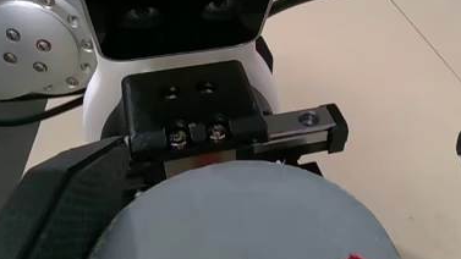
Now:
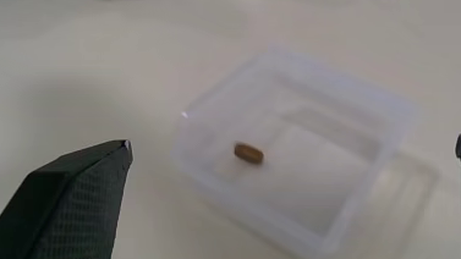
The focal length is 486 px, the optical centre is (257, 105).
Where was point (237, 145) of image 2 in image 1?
out of view
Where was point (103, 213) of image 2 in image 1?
on the gripper
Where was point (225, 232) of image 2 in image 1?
out of view
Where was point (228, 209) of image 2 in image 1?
out of view
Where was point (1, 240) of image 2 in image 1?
on the gripper
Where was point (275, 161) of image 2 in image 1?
out of view
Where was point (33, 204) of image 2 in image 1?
on the gripper
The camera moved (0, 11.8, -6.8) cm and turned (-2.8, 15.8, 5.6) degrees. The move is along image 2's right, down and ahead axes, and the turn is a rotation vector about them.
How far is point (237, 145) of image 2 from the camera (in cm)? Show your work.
Match in image 1: out of view, so can't triangulate
Estimated depth ~ 29.2 cm
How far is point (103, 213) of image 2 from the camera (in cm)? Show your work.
Match in image 1: it moves with the camera, so can't triangulate
Estimated depth ~ 8.6 cm
